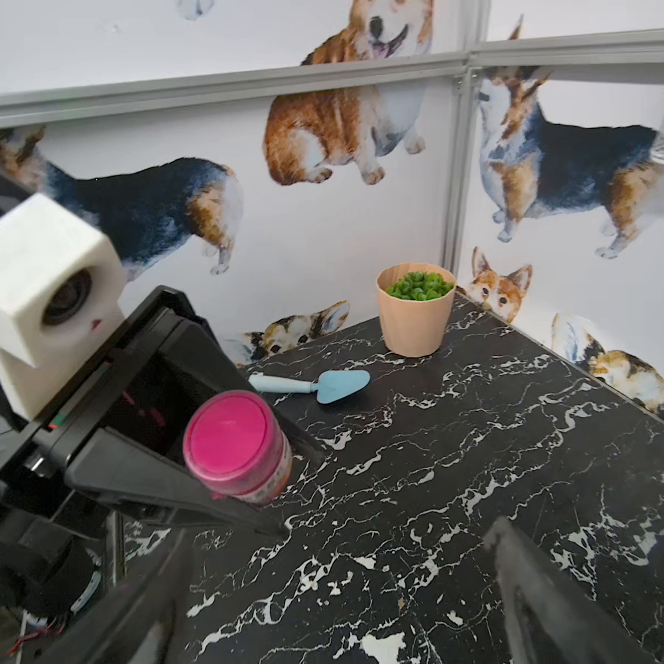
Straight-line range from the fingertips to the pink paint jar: 1.8 inches.
